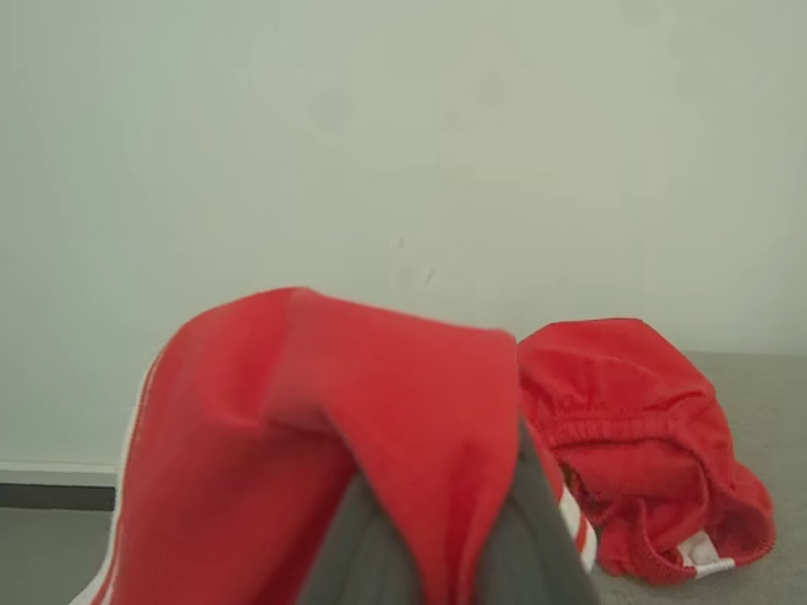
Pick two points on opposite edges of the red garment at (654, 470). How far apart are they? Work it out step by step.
True size ~ 16.5 cm
Endpoints: (577, 322), (707, 573)
Size in pixels = sqrt((707 - 577)**2 + (573 - 322)**2) = 283 px
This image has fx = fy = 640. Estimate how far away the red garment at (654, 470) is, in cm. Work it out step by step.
Distance = focal length * true size / size in pixels = 640 * 16.5 / 283 = 37.3 cm
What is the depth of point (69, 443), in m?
0.76
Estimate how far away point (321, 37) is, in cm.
57.8
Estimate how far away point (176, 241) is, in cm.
65.6
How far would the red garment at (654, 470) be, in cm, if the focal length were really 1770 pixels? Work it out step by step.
Distance = focal length * true size / size in pixels = 1770 * 16.5 / 283 = 103.2 cm
